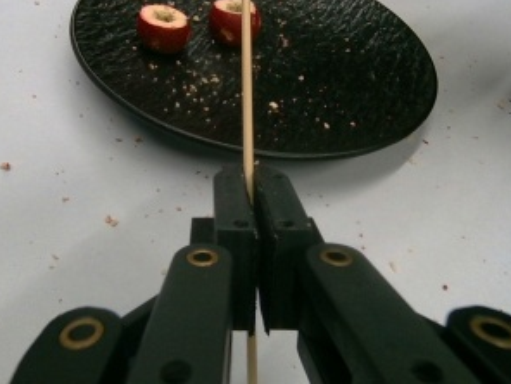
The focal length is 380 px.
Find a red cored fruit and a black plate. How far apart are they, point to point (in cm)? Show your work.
Red cored fruit: at (164, 26), depth ≈ 19.5 cm
Black plate: at (344, 68), depth ≈ 22.6 cm
Gap in the image plane ≈ 10.6 cm
Depth gap = 22.6 - 19.5 = 3.1 cm
Distance = √(gap in the image plane² + depth gap²) = √(10.6² + 3.1²) = 11.0 cm
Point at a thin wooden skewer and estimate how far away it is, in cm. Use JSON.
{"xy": [251, 180], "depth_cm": 9.3}
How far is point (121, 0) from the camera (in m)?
0.230
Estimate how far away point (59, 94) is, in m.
0.195
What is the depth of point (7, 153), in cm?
16.7
